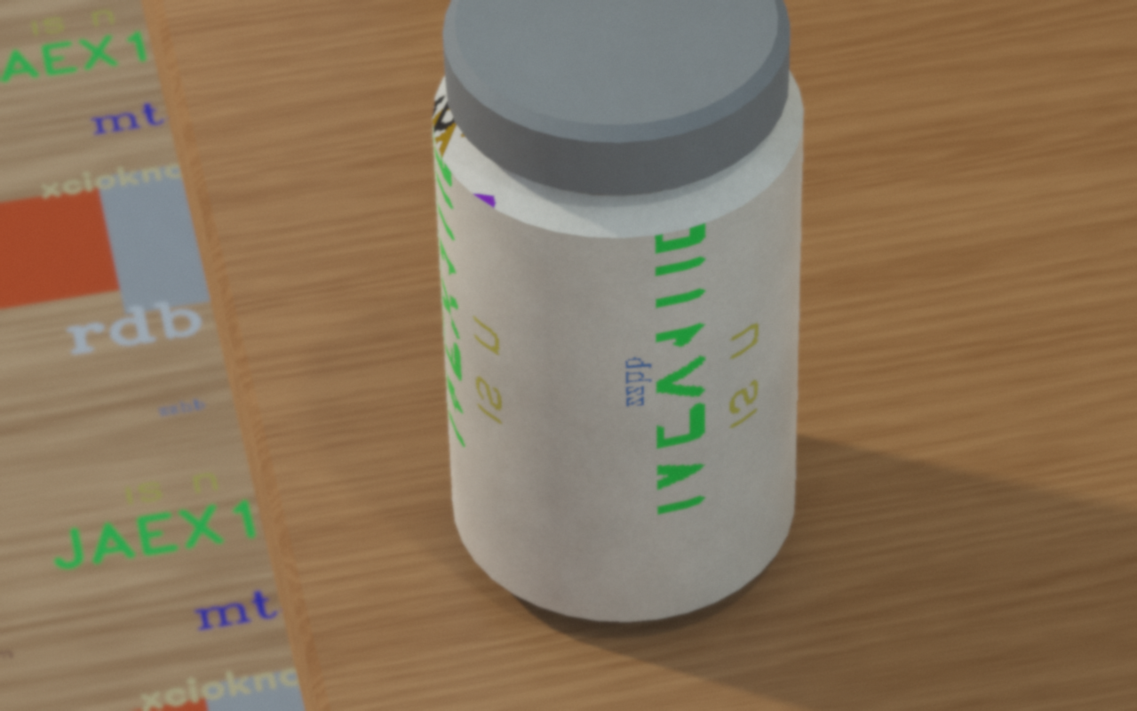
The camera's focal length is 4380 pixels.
the jar near [620, 295] camera distance - 71.0 cm
camera range to the surface at [561, 363] - 72.3 cm
the surface at [634, 94] depth value - 69.6 cm
d_depth(the surface at [435, 51], the surface at [775, 283]) - 16.0 cm
depth order the surface at [888, 66] vs the surface at [610, 75] - farther - the surface at [888, 66]
